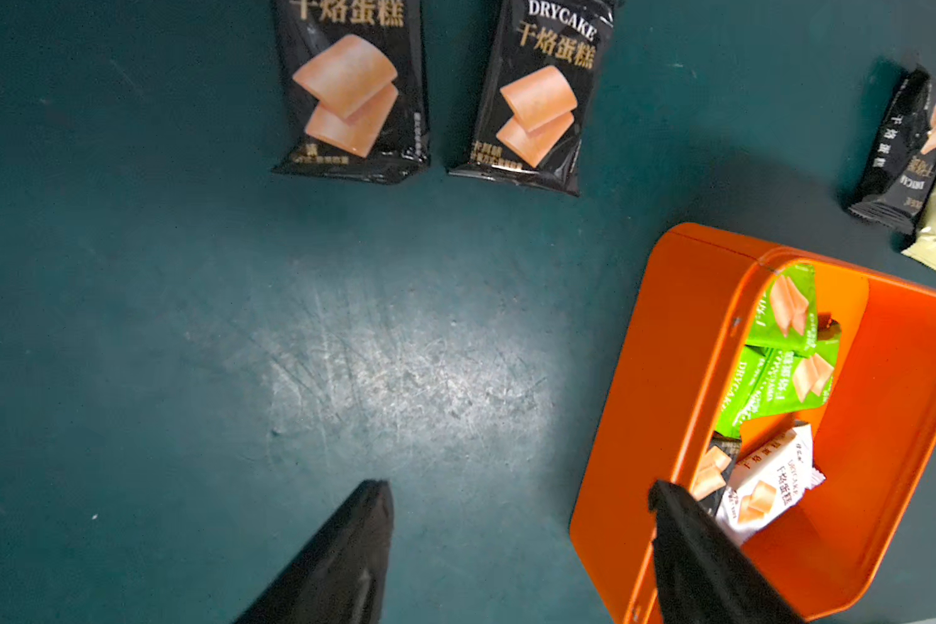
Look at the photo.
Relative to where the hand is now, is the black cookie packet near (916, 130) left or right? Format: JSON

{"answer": "right"}

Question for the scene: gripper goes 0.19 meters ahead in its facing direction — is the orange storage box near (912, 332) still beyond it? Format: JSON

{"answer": false}

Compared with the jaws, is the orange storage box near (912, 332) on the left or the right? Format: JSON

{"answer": "right"}

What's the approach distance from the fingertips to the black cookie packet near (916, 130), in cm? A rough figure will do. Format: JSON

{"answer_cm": 17}

